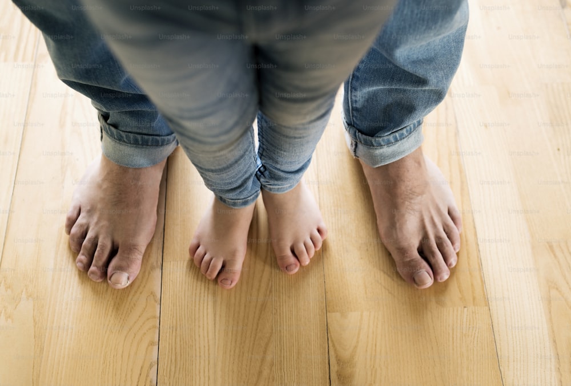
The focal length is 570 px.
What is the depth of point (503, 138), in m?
0.908
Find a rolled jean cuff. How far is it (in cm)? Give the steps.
Pixel: (383, 144)
Edge pixels: (349, 147), (423, 139)
Span in pixels = √((423 − 349)² + (147 − 139)²) = 74 px
True span ≈ 10.5 cm
Distance from the camera = focal length × true span ÷ span in pixels = 570 × 10.5 ÷ 74 = 80.9 cm
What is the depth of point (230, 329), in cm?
78.7
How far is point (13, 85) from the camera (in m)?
0.930
